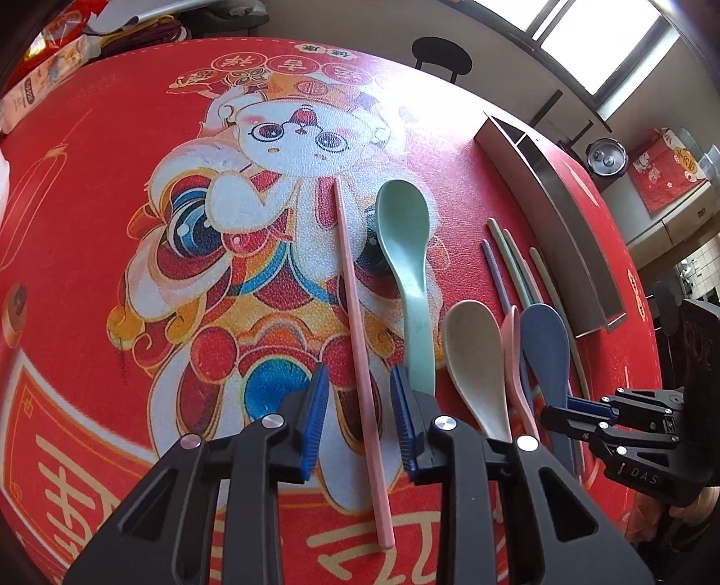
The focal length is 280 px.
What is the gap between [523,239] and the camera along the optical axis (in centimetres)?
23.1

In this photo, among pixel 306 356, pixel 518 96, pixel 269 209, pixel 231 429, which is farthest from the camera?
pixel 518 96

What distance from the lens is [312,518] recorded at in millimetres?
101

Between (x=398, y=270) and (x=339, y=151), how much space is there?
11.8 cm

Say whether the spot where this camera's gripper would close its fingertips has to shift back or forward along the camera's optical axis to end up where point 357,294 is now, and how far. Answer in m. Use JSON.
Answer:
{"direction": "forward", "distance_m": 0.024}

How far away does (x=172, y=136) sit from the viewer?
0.522 feet

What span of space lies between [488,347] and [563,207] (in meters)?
0.26

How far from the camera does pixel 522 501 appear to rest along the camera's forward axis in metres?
0.05

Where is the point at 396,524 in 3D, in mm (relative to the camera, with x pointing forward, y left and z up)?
(109, -20, -118)

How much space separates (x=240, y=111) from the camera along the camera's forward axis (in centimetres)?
18.9

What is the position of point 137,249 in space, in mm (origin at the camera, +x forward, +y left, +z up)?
(122, 129, 29)

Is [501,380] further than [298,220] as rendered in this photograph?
No

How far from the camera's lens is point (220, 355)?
12.0cm

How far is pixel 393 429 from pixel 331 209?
0.14 metres

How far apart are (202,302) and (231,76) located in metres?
0.28

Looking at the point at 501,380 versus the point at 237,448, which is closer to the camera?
the point at 237,448

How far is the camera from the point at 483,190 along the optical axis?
0.794ft

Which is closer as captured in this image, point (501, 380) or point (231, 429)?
point (231, 429)

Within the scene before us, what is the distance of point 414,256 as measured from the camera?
0.526 ft

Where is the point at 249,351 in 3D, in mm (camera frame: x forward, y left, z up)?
(125, 52, -25)

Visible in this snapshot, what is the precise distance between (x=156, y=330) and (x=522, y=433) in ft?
0.76

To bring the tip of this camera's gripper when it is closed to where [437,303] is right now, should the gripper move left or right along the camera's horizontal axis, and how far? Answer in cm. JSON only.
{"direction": "right", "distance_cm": 5.0}

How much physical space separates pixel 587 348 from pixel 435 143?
0.27m

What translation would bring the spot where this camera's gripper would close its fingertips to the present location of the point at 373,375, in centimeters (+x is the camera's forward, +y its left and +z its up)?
(0.8, -0.8, -0.4)

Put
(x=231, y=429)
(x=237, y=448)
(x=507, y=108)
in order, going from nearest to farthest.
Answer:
(x=237, y=448) < (x=231, y=429) < (x=507, y=108)

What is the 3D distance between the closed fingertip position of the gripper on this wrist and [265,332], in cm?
4.9

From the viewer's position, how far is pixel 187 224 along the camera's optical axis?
0.453ft
